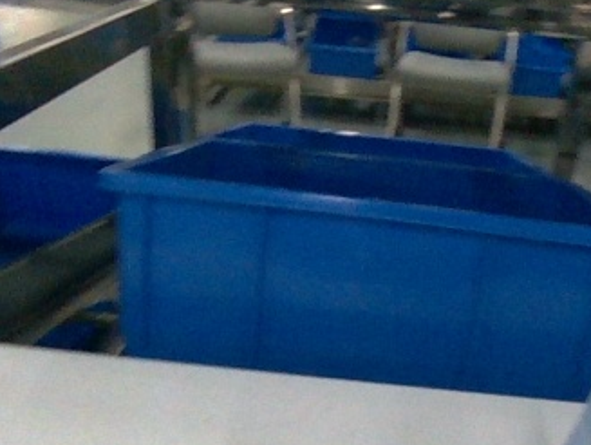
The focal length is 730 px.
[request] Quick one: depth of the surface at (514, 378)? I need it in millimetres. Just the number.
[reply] 617
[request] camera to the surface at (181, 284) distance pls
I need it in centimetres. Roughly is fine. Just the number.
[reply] 63
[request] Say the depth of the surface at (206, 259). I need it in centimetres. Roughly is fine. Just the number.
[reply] 63
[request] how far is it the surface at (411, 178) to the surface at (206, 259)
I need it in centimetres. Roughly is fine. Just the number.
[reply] 38
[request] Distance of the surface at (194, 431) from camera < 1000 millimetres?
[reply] Yes.
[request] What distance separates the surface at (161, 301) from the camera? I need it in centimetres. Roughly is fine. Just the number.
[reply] 64
